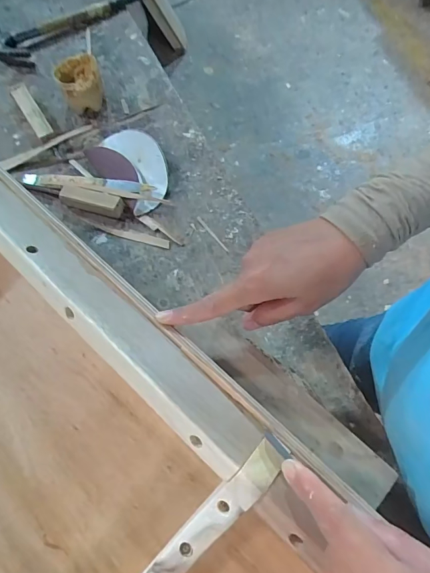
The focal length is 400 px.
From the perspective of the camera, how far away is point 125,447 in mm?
341

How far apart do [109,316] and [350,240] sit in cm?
18.3

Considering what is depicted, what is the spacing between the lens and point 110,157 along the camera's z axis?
492mm

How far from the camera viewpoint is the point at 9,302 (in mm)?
387

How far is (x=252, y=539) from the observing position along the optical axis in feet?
0.996

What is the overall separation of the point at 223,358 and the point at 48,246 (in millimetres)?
171

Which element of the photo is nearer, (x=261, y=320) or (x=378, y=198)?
(x=378, y=198)

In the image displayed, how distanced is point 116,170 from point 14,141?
5.93 inches

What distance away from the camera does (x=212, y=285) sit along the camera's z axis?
0.436m

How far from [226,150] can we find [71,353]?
4.584ft

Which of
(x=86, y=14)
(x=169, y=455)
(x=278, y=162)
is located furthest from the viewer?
(x=278, y=162)

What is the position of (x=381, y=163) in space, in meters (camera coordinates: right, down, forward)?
(0.624, -0.459, 1.491)

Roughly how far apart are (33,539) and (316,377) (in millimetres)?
288

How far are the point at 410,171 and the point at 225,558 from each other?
32.3 cm

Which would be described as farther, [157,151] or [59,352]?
[157,151]

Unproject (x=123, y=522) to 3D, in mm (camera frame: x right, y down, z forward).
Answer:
(-76, 196, 331)

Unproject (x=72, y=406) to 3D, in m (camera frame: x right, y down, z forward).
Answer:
(-0.128, 0.107, 0.357)

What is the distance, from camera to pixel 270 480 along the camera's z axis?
9.79 inches

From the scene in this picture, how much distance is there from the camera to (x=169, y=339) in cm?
30.2

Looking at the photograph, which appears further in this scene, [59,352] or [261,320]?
[59,352]

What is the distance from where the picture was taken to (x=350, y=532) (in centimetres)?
19.4

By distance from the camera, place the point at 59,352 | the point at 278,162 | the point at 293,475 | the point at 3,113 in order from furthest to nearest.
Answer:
the point at 278,162
the point at 3,113
the point at 59,352
the point at 293,475

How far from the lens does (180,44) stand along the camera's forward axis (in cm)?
195.0
